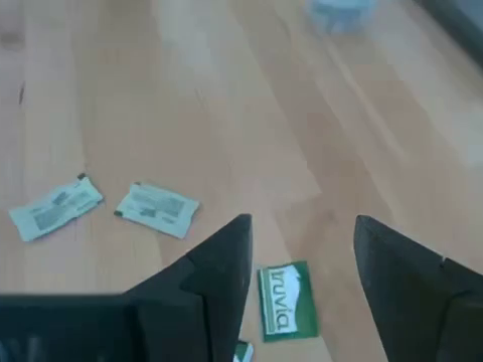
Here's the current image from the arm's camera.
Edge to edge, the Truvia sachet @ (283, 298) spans 1.5 inches.
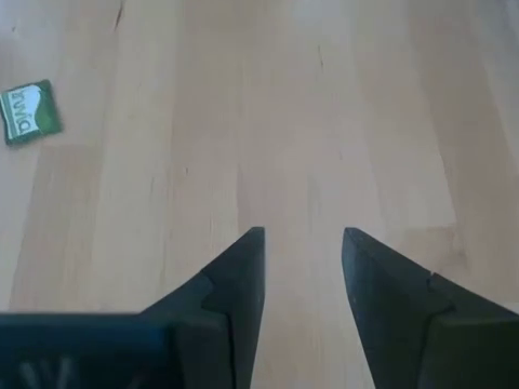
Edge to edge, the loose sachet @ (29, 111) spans 1.5 inches.
